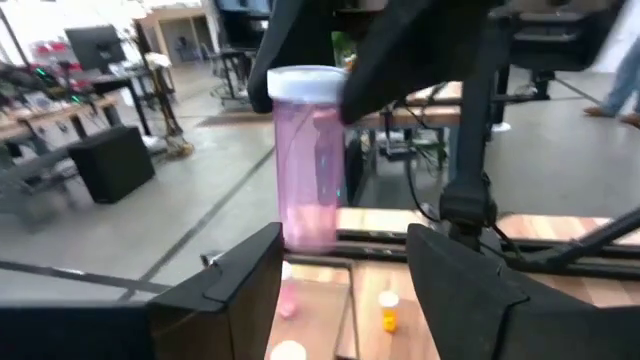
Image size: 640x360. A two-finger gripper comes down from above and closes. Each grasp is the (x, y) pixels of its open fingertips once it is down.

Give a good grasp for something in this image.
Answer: [[375, 313], [405, 315]]

